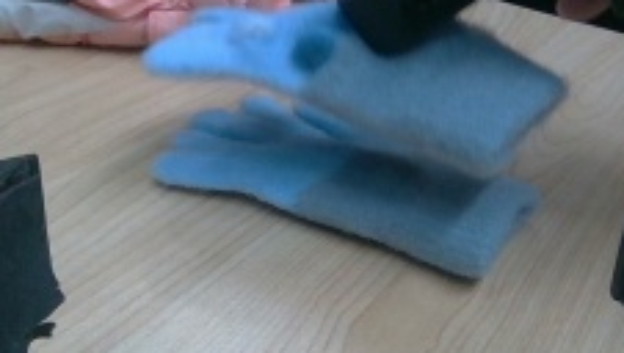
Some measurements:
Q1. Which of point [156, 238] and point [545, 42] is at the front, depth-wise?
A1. Point [156, 238].

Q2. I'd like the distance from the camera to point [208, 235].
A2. Approx. 201 mm.

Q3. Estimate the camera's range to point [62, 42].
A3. Approx. 312 mm.

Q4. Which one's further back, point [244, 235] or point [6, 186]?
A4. Point [244, 235].

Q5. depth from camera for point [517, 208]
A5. Approx. 218 mm.

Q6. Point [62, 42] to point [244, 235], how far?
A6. Approx. 181 mm.

